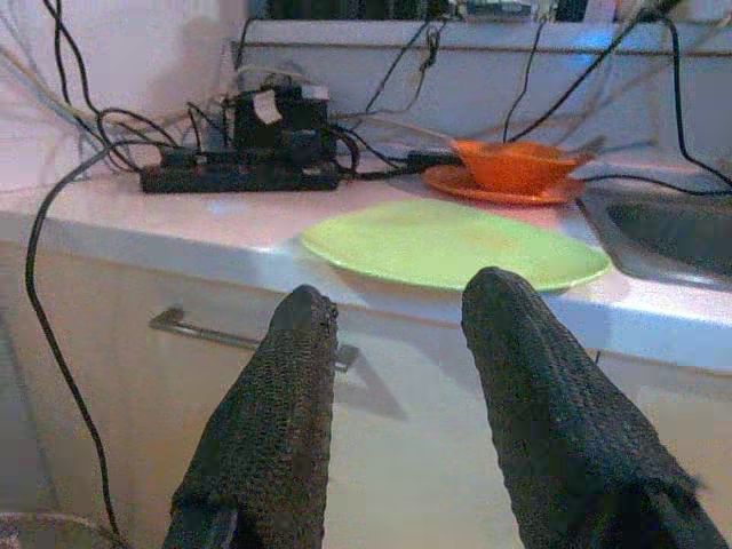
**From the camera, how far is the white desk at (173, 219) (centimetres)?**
48.8 centimeters

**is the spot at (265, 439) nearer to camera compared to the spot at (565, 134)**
Yes

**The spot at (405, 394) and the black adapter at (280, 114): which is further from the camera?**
The black adapter at (280, 114)

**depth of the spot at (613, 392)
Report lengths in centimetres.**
6.5 centimeters

